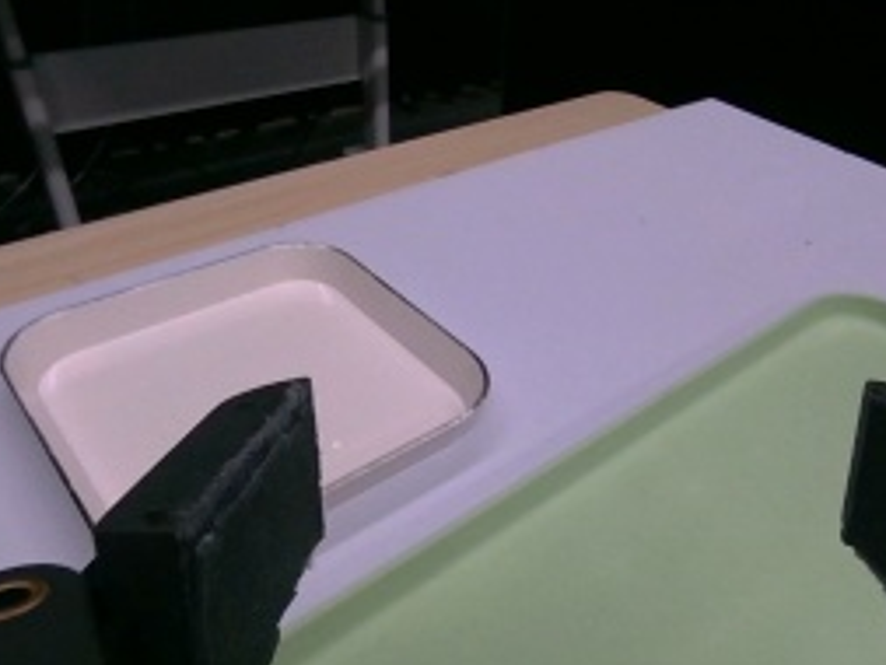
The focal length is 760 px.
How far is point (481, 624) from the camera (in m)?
0.236
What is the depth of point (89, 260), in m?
0.415
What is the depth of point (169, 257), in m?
0.424
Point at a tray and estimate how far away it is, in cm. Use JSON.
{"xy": [758, 568], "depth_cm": 26.2}
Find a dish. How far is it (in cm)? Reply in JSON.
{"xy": [243, 362], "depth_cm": 32.9}
